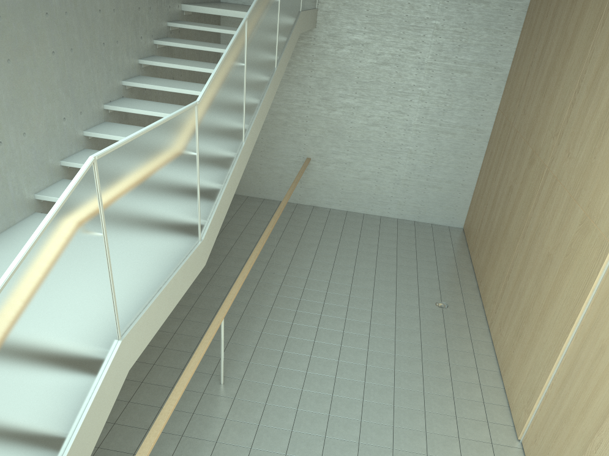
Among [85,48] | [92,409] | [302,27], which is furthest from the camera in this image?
[302,27]

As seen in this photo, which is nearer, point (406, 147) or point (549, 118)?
point (549, 118)

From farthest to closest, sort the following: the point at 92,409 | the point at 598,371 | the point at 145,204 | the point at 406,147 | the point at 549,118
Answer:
1. the point at 406,147
2. the point at 549,118
3. the point at 598,371
4. the point at 145,204
5. the point at 92,409

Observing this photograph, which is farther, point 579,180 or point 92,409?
point 579,180

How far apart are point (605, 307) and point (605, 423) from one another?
0.94 meters

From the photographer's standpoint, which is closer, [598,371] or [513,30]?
[598,371]

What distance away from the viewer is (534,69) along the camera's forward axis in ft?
25.5

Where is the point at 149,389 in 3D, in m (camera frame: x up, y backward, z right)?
(-1.57, -4.99, -1.56)

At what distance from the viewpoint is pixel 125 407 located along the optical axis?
470 centimetres

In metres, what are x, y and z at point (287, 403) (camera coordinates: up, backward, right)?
(-1.71, -4.98, -0.17)

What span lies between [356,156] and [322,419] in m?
6.17

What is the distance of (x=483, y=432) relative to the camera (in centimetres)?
486

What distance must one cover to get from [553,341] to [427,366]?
1.58 meters

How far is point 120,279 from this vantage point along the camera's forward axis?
9.63ft

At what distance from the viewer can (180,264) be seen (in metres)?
3.94

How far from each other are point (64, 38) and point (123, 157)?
2.83 meters

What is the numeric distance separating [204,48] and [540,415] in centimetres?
561

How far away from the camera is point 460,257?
8.94 meters

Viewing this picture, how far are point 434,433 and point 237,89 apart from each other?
364cm

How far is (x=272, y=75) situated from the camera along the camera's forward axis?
657 centimetres

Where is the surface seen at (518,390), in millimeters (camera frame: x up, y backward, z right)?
(-1627, -5149, 2213)

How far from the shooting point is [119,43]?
6.23 meters

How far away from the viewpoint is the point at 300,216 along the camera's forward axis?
9.95m
